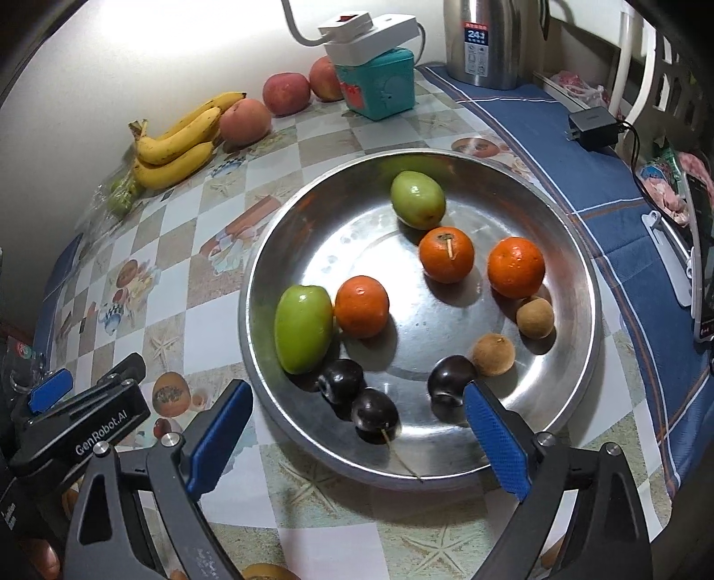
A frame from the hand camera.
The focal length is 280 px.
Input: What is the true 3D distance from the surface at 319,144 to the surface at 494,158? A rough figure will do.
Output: 0.19 m
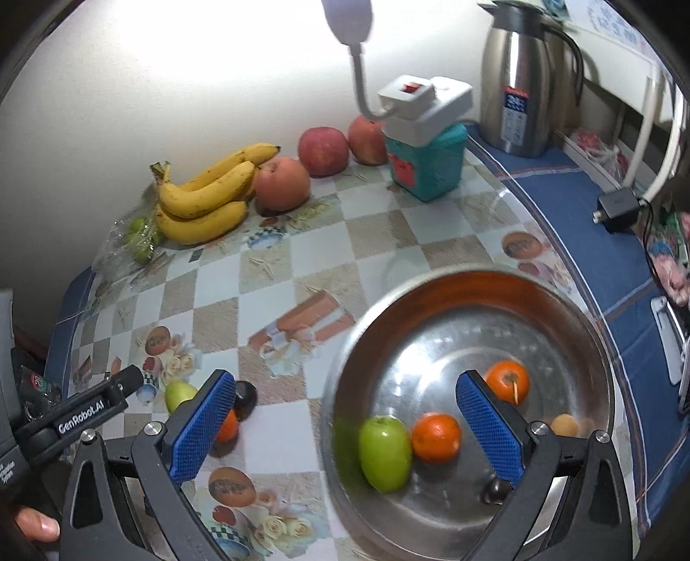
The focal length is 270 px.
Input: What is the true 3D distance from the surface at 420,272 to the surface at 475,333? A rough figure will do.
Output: 0.08 m
